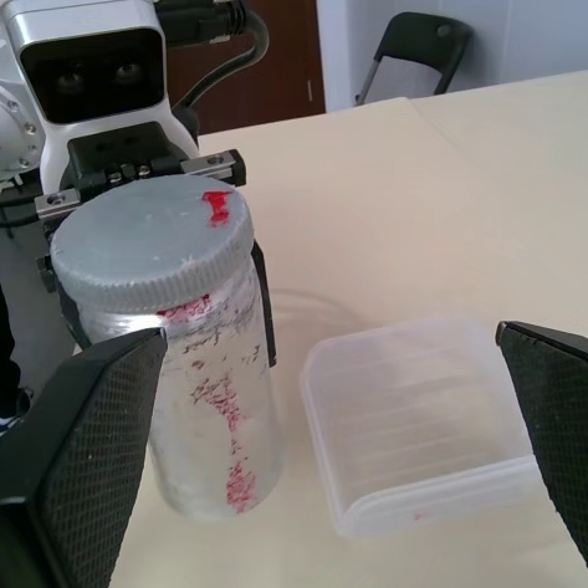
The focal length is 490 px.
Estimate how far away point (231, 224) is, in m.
0.12
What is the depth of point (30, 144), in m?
0.24
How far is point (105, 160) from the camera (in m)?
0.17
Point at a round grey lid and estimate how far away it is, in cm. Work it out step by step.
Pixel: (156, 243)
Edges: (56, 271), (248, 217)
Size in the image = √((248 - 56)² + (271 - 217)²) = 199 px
Actual size ≈ 4.8 cm
Depth = focal length · actual size / size in the image = 490 · 4.8 / 199 = 11.8 cm
